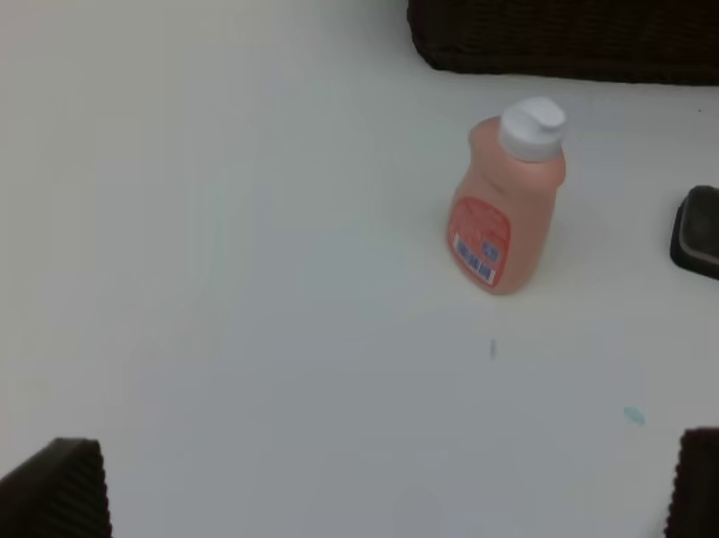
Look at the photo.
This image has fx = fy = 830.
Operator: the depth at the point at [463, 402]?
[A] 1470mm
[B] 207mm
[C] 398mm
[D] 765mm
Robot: C
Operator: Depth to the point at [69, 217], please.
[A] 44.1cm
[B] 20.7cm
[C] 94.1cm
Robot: A
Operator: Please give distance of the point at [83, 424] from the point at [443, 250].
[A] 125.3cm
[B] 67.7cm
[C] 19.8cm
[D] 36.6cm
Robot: C
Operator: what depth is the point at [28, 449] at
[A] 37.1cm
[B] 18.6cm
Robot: A
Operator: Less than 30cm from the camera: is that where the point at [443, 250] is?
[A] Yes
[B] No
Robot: B
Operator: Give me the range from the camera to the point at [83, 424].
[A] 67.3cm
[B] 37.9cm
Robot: B
